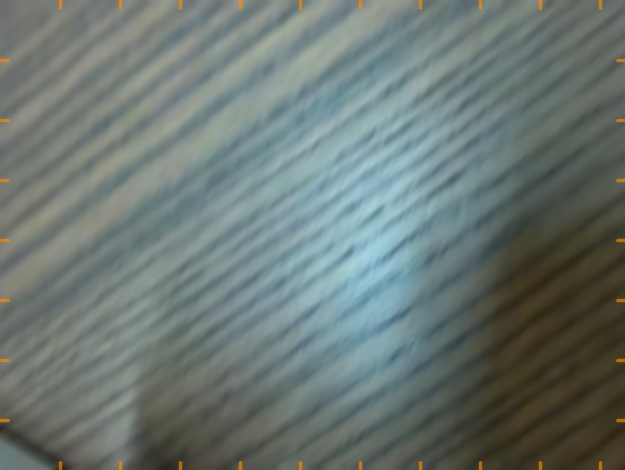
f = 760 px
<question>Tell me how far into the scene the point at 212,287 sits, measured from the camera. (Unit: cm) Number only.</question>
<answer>14.3</answer>
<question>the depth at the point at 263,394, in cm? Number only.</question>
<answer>13.9</answer>
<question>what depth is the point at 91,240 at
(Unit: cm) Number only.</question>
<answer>14.9</answer>
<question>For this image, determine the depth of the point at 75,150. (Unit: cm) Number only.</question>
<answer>15.1</answer>
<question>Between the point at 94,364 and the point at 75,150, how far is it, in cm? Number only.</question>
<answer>4.2</answer>
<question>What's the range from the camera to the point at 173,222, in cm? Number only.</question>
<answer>14.6</answer>
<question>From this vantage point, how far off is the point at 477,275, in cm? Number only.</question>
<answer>13.1</answer>
